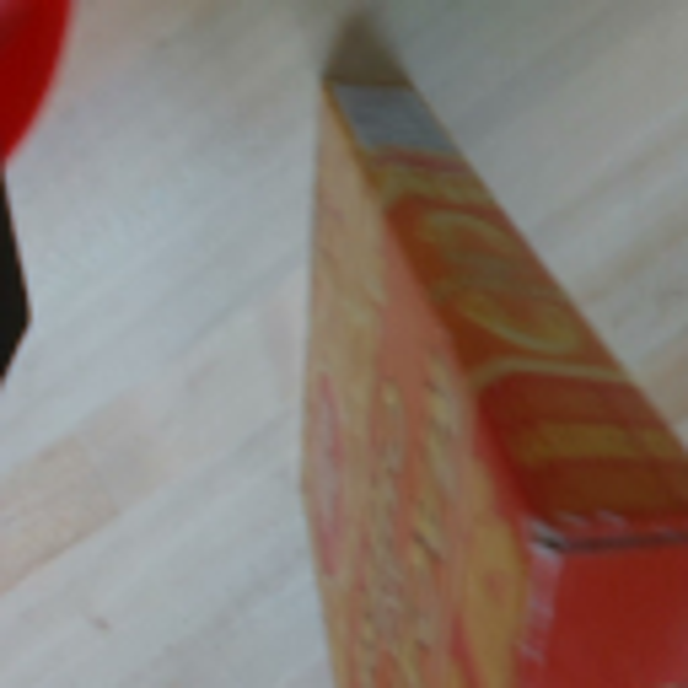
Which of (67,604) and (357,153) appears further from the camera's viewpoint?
(67,604)

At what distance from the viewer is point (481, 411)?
11.1 cm

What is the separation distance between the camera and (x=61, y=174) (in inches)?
8.13

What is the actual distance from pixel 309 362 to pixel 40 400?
0.093 m

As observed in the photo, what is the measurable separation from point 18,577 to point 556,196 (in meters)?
0.231

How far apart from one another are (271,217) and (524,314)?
0.115 m

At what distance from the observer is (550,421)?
10.8cm

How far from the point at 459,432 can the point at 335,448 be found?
93 mm

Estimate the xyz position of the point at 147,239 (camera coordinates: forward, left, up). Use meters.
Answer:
(0.219, 0.065, 0.025)

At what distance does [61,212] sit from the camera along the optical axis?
210 mm

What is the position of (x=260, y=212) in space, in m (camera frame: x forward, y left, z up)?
(0.224, 0.028, 0.033)

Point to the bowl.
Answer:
[24, 67]

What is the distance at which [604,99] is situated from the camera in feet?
0.801

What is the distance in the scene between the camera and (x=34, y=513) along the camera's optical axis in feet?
0.802

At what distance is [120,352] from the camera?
23.0 centimetres

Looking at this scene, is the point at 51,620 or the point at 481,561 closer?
the point at 481,561

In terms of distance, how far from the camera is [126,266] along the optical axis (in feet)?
0.723
